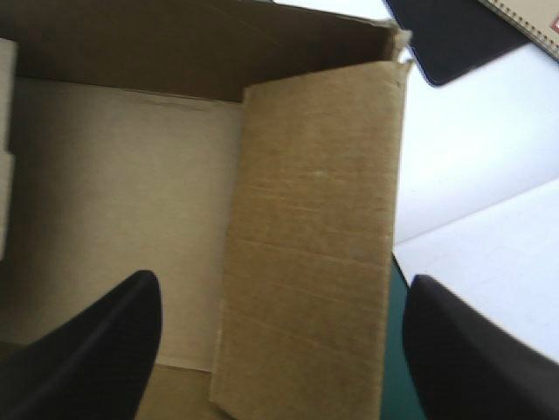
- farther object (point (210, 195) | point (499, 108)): Point (499, 108)
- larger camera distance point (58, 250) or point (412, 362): Point (58, 250)
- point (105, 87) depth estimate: 30.2 cm
